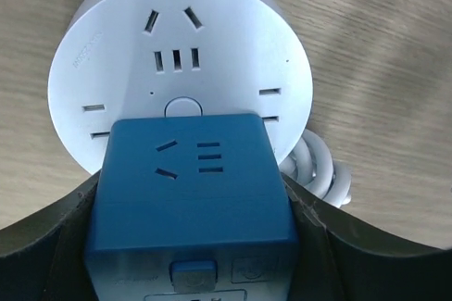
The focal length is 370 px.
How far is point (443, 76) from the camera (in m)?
0.20
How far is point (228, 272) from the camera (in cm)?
10.1
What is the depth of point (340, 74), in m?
0.19
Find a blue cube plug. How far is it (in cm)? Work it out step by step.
Position in the image: (191, 244)
Opposite edges: (88, 235), (294, 225)
Size in pixels = sqrt((294 - 88)^2 + (235 - 225)^2) = 206 px
Actual size: about 5.6 cm
Distance = focal length * actual size / size in pixels = 370 * 5.6 / 206 = 10.1 cm
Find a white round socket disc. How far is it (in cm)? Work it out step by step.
Position in the image: (172, 29)
Opposite edges: (51, 69), (304, 55)
Size in pixels = sqrt((304 - 51)^2 + (69 - 55)^2) = 253 px
Actual size: about 8.9 cm
Distance = focal length * actual size / size in pixels = 370 * 8.9 / 253 = 13.0 cm
